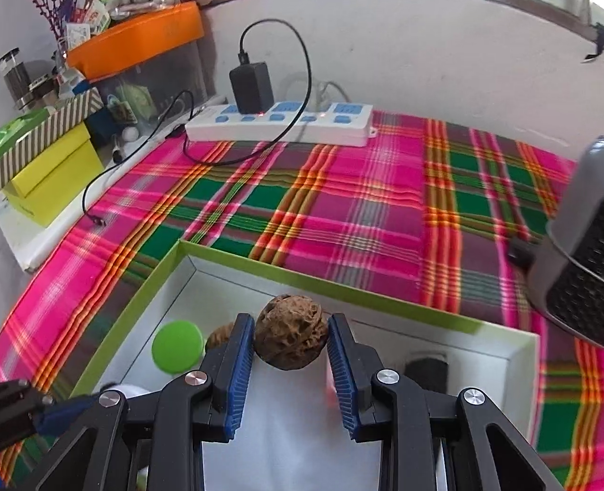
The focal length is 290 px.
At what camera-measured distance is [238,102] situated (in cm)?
34.2

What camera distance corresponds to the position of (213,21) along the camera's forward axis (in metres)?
0.409

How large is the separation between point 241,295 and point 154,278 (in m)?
0.062

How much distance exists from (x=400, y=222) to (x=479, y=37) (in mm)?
318

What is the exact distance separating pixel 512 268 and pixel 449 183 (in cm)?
11.2

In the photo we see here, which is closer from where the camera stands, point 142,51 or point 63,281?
point 63,281

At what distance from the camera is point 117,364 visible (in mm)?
152

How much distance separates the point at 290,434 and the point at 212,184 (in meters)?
0.250

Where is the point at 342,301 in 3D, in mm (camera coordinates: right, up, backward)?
(23, -32, -165)

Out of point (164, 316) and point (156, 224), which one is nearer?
point (164, 316)

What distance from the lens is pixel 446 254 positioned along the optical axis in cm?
20.4

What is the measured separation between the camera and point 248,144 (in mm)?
350

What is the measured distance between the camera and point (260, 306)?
0.191 metres

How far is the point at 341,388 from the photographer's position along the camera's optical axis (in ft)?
0.276

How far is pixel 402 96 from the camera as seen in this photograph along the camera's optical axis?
39.3 cm

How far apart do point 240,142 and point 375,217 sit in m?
0.215

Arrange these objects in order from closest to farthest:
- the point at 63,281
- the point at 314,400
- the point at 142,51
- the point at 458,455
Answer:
the point at 458,455, the point at 314,400, the point at 63,281, the point at 142,51

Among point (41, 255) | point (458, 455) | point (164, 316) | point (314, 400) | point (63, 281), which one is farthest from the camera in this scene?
point (41, 255)

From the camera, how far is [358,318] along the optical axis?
17.0 cm

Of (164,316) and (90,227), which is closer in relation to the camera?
(164,316)

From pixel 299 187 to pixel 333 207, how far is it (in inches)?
1.74

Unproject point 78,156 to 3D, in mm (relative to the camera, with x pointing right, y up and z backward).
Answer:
(-337, 137, -332)

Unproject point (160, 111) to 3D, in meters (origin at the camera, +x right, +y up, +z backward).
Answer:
(-0.248, 0.240, -0.432)
